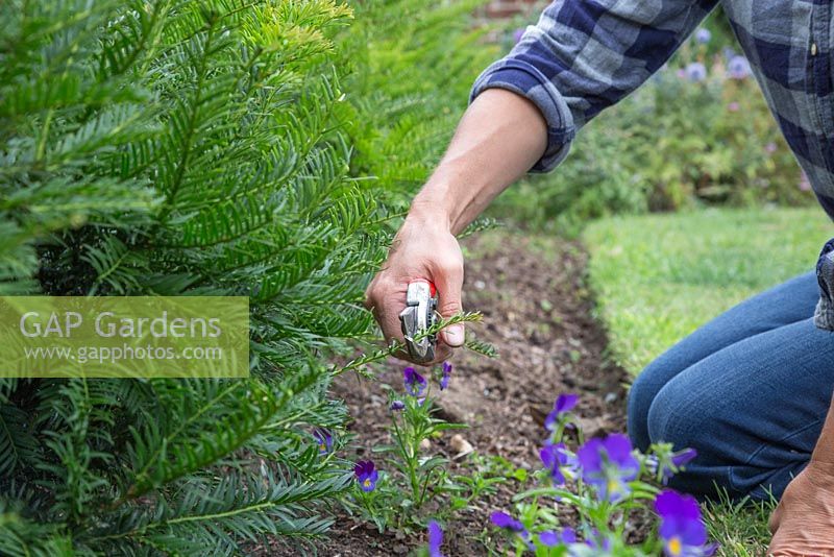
Tell me how far into the scene the pruning shears sits, measured from the camera.
Options: 1.33 metres | 0.79 metres | 2.26 metres | 3.82 metres
1.33 metres
